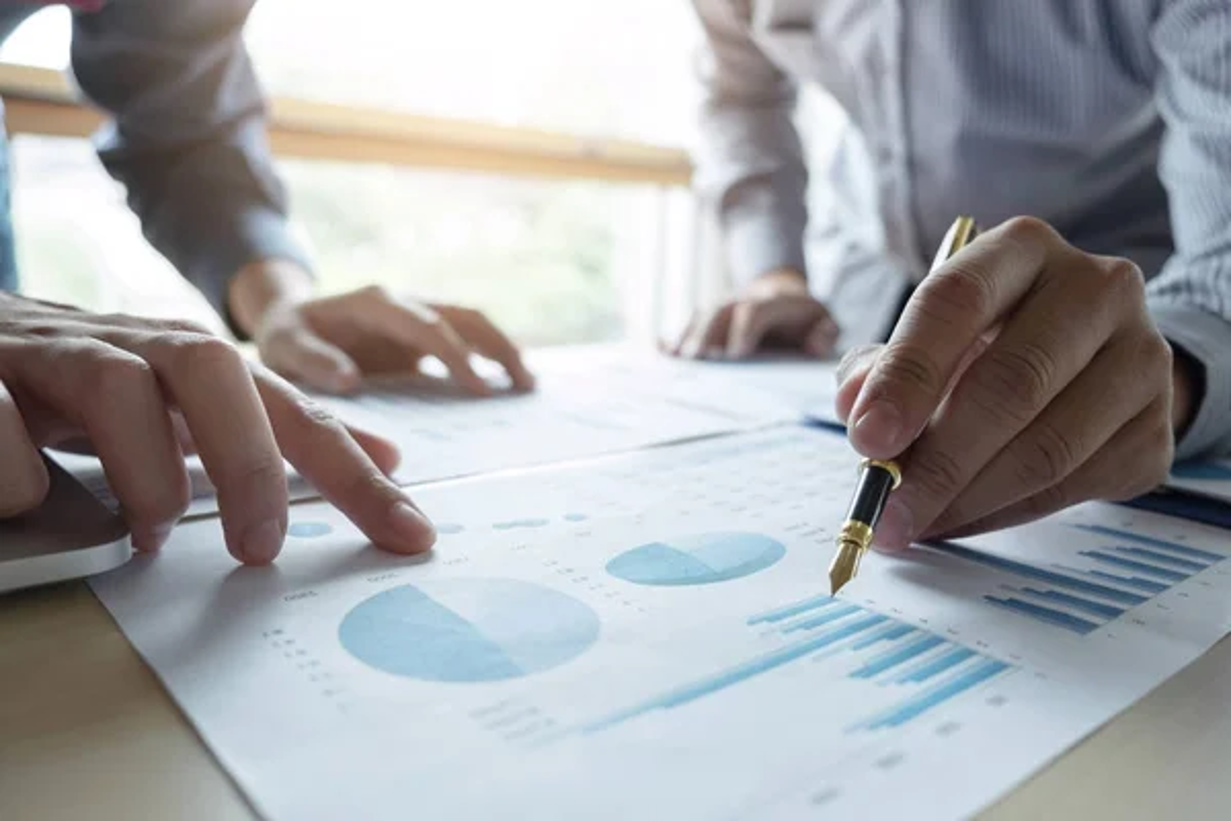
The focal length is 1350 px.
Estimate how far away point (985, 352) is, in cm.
42.2
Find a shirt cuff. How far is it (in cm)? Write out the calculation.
Location: (243, 251)
Opposite edges: (202, 292), (284, 216)
Apparent size = sqrt((284 - 202)^2 + (292 - 216)^2) = 112 px
True size ≈ 6.5 cm
Distance from the camera = focal length * true size / apparent size = 1350 * 6.5 / 112 = 78.3 cm
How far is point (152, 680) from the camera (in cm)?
32.7
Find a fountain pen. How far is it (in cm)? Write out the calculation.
Location: (879, 468)
Opposite edges: (834, 592), (965, 218)
Apparent size = sqrt((965 - 834)^2 + (592 - 218)^2) = 396 px
True size ≈ 11.5 cm
Distance from the camera = focal length * true size / apparent size = 1350 * 11.5 / 396 = 39.2 cm
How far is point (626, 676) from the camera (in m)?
0.327
